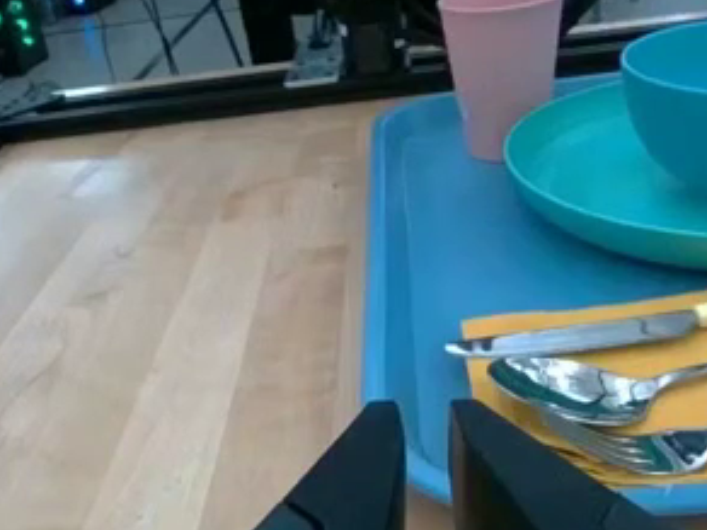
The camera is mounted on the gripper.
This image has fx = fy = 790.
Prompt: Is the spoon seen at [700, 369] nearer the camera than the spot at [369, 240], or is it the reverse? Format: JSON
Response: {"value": "spoon seen at [700, 369]"}

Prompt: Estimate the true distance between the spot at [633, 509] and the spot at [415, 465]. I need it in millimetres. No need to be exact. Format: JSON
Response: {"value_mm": 198}

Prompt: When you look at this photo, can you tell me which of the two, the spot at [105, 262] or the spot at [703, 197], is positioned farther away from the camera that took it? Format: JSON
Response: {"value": "spot at [105, 262]"}

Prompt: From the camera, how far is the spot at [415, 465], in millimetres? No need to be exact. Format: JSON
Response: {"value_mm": 265}

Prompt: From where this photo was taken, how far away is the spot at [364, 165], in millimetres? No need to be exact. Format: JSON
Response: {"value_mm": 586}

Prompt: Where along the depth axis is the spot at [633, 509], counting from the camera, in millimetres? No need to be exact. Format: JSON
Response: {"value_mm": 72}

